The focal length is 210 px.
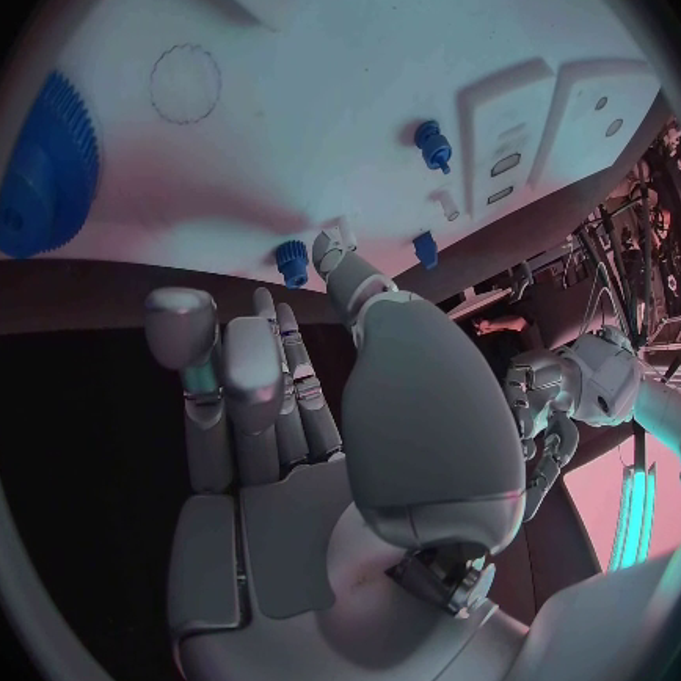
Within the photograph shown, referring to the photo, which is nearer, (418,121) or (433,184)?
(418,121)

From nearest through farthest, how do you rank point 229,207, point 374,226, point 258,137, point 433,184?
point 258,137 < point 229,207 < point 433,184 < point 374,226

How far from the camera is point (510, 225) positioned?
0.666 ft

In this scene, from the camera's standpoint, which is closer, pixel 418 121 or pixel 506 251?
pixel 418 121

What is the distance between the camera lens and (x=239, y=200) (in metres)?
0.09

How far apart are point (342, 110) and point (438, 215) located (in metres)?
0.12

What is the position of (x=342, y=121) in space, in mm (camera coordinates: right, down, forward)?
(0, -71, 67)

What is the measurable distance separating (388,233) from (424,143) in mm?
82

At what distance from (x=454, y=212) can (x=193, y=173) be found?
153mm

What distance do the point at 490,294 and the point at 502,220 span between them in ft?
4.51

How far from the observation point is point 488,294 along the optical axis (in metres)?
1.26

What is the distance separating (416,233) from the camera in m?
0.17

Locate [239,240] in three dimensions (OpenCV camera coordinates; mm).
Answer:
(-60, -47, 111)

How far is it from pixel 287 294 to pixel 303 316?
89mm

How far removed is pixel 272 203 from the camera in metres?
0.10

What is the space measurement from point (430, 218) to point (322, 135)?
0.12 m

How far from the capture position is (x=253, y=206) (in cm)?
9.3

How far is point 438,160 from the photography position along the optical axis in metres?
0.08

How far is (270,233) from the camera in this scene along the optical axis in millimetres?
116

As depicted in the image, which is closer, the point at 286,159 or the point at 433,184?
the point at 286,159

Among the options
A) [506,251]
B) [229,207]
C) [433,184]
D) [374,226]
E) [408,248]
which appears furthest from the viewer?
[506,251]

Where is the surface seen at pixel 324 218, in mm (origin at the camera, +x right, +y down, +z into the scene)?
(-10, -60, 122)

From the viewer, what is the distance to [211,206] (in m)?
0.08
